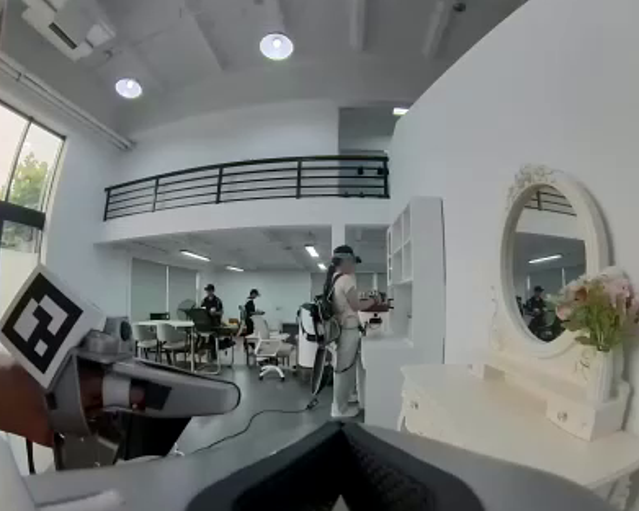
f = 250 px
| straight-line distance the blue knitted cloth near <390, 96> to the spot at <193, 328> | not in view |
| Euclidean the spot at <342, 137>–the spot at <298, 237> | 1.94 meters |
| pixel of the table | <523, 425> |
